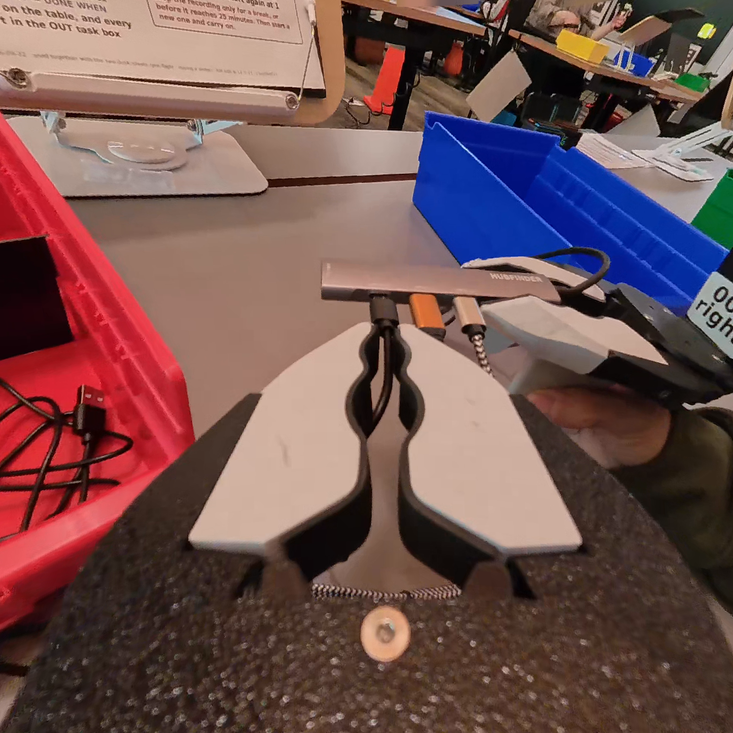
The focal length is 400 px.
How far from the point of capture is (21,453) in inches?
8.23

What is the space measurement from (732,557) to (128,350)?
333 millimetres

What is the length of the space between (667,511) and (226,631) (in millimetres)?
276

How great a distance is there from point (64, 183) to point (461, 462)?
1.472 ft

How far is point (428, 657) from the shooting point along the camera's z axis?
0.047m

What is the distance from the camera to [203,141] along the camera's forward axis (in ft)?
1.615

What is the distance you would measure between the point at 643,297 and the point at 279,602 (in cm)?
25.4

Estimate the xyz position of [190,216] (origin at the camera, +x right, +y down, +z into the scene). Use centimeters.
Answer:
(-16.5, -14.3, 38.5)

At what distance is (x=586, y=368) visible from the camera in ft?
0.542

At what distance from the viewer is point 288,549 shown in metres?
0.064

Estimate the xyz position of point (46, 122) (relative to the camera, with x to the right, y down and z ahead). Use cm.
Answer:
(-29.7, -22.8, 38.6)

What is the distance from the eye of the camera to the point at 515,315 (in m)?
0.160

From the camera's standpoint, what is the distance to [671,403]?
173 mm

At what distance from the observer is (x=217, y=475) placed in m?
0.076

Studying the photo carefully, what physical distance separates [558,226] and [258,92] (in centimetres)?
40.0

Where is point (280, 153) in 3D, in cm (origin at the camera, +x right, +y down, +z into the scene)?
(-11.2, -28.4, 53.1)

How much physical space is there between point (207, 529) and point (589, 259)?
54.6 centimetres

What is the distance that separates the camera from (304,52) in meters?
0.363
